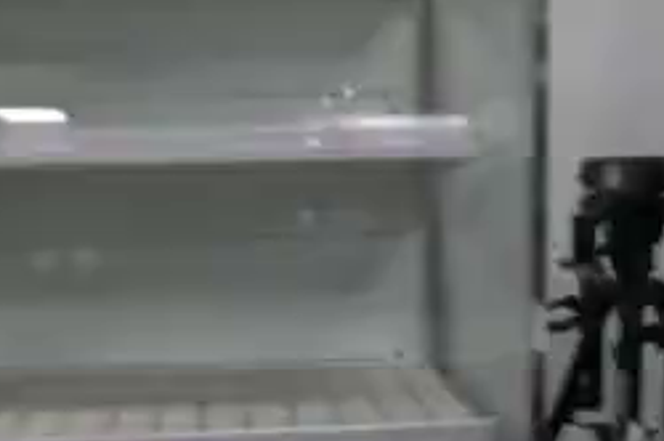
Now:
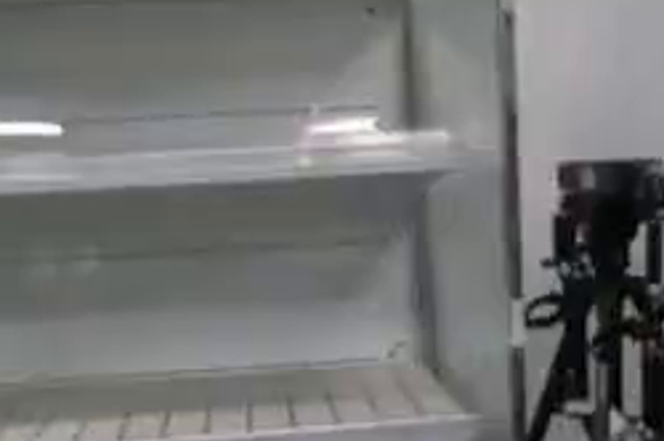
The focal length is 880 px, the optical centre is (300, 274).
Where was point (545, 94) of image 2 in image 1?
[567, 89]
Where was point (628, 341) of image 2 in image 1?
[650, 350]
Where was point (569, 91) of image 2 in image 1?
[591, 87]
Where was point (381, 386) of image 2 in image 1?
[386, 387]
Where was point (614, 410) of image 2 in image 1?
[632, 421]
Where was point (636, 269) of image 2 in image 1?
[663, 273]
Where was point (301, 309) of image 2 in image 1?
[305, 303]
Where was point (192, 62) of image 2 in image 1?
[200, 39]
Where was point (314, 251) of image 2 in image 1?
[321, 242]
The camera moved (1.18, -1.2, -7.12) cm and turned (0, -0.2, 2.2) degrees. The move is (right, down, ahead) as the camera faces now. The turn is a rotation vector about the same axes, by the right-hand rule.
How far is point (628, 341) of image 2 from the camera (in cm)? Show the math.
Match in image 1: (650, 350)
Lens distortion: small
Without the rotation = (650, 350) rotated by (0, 0.2, -2.2) degrees = (656, 337)
Parallax in x = 656 - 628 = 28 px
Pixels from centre = 656 - 300 = 356 px
Depth = (focal length · move right - pixels from centre · move ahead) / parallax = (880 · 1.18 - 356 · (-7.12)) / 28 = (1038.4 - (-2534.72)) / 28 = 3573.12 / 28 = 127.6 cm
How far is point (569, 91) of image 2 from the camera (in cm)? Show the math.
Match in image 1: (591, 87)
Lens distortion: small
Without the rotation = (591, 87) rotated by (0, 0.2, -2.2) degrees = (587, 76)
Parallax in x = 587 - 569 = 18 px
Pixels from centre = 587 - 300 = 287 px
Depth = (focal length · move right - pixels from centre · move ahead) / parallax = (880 · 1.18 - 287 · (-7.12)) / 18 = (1038.4 - (-2043.44)) / 18 = 3081.84 / 18 = 171.2 cm
